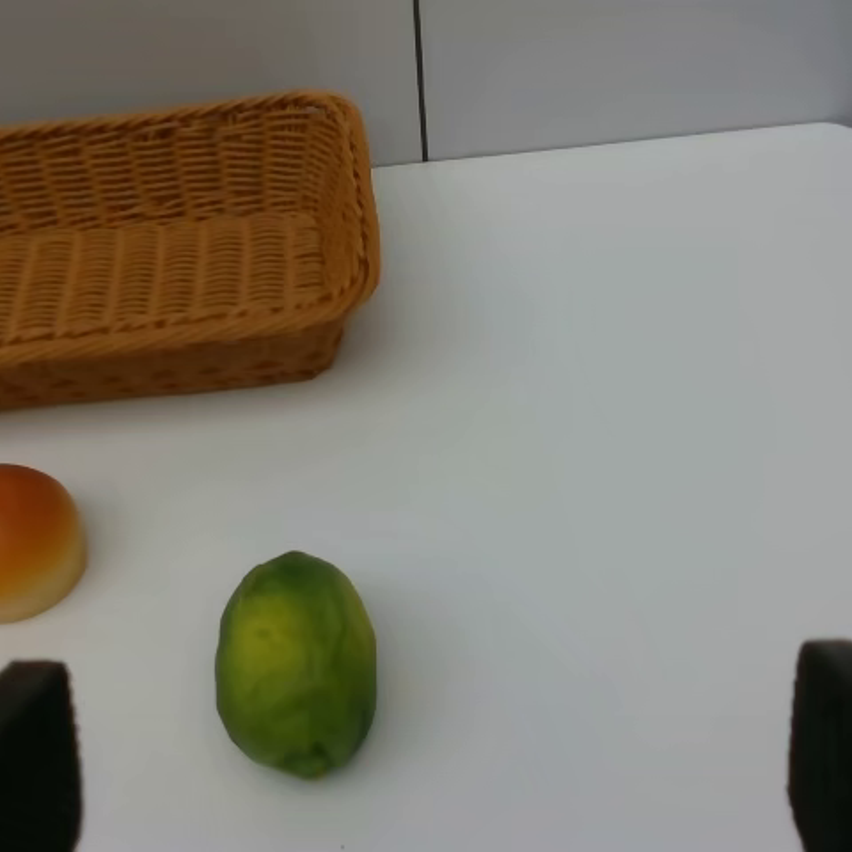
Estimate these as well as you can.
### The green fruit @ [297, 664] — real length? In inches, please. Number only.
3.2

### How wide does the green fruit @ [297, 664] measure? In inches, please. Number only.
2.3

